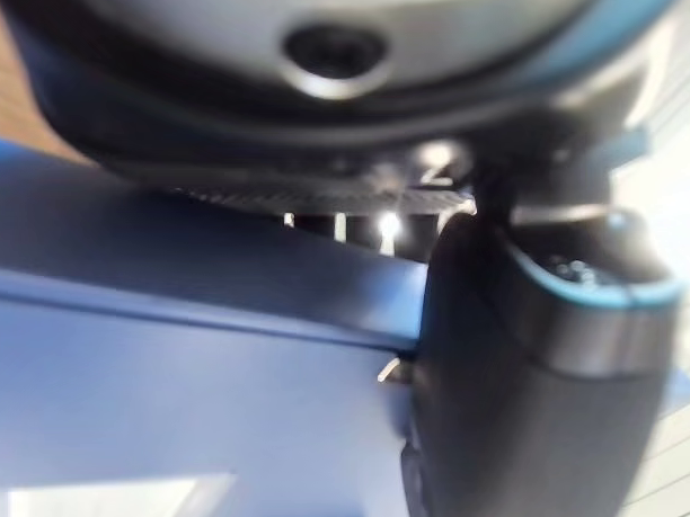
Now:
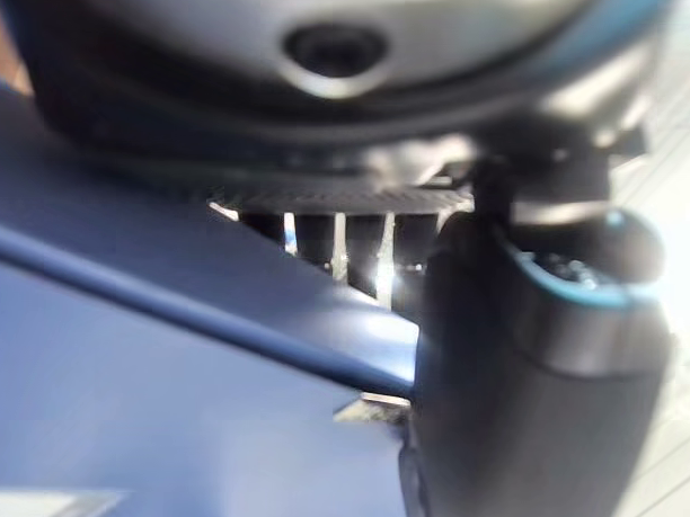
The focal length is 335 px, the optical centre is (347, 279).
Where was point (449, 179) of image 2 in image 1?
on the gripper
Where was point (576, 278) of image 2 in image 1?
on the gripper
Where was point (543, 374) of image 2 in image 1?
on the gripper
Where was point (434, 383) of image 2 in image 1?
on the gripper
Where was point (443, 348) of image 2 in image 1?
on the gripper
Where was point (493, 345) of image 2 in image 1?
on the gripper
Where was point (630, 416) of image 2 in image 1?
on the gripper
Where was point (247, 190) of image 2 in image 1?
on the gripper
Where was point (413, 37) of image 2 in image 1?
on the gripper
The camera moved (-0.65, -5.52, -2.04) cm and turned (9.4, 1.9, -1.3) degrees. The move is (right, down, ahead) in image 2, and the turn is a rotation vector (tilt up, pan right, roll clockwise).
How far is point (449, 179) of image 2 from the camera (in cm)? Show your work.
Same point in image 1: it moves with the camera, so can't triangulate
Depth ≈ 5.6 cm
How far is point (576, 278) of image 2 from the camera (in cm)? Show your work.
Same point in image 1: it moves with the camera, so can't triangulate
Depth ≈ 4.4 cm
